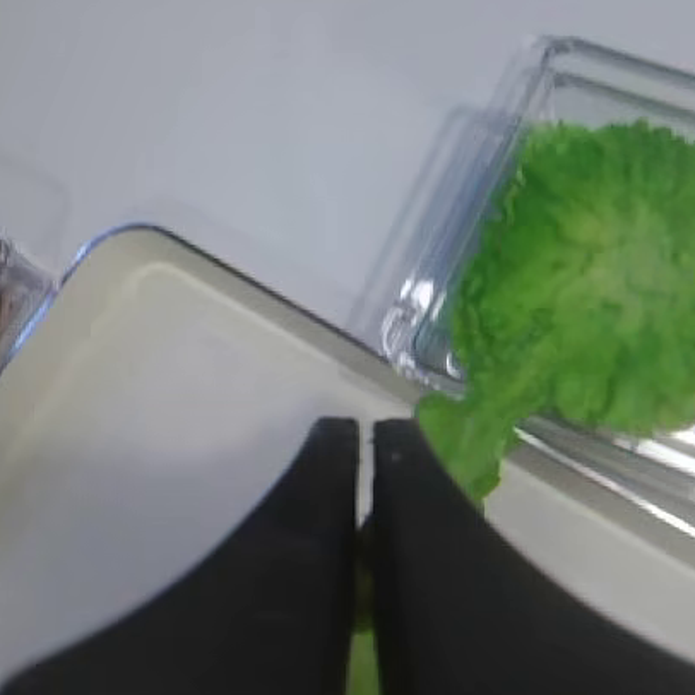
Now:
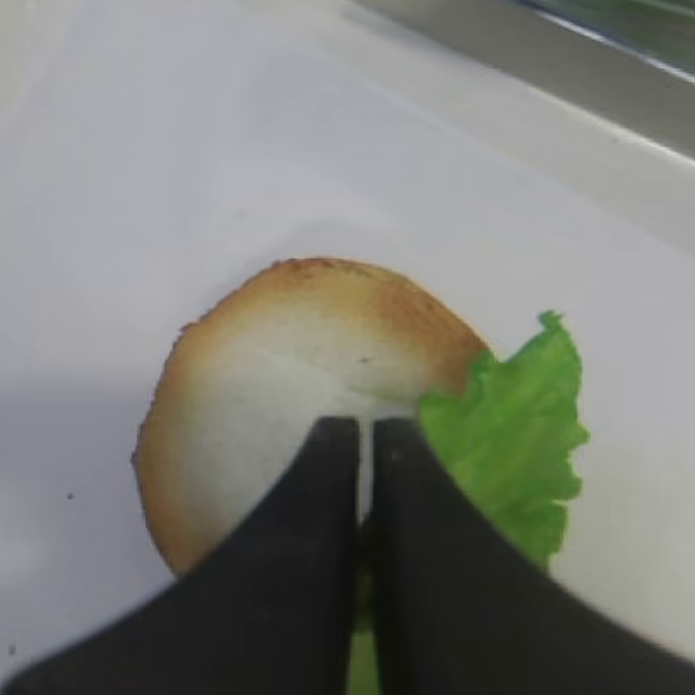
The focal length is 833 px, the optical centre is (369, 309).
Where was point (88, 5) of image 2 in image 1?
[162, 354]
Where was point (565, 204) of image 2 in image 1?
hidden
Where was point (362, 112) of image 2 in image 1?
hidden
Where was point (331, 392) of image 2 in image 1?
hidden
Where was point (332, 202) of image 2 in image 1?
hidden
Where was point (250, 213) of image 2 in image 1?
hidden
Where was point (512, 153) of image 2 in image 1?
hidden
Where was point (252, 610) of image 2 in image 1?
on the gripper
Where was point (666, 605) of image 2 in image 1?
out of view
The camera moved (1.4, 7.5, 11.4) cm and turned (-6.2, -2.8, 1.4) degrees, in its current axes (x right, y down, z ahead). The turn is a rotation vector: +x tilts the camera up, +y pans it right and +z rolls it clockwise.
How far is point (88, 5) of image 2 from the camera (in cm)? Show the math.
Match in image 1: (162, 354)
Lens distortion: small
Without the rotation = (162, 354) rotated by (6.2, 2.8, -1.4) degrees = (205, 268)
Disparity in y = 268 - 5 = 263 px
Pixels from centre = 268 - 309 = -41 px
Depth = (focal length * move down - pixels from centre * move ahead) / disparity = (833 * 7.5 - (-41) * 11.4) / 263 = (6247.5 - (-467.4)) / 263 = 6714.9 / 263 = 25.5 cm
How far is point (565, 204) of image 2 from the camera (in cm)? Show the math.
Match in image 1: hidden, so can't triangulate
Depth: about 21.6 cm
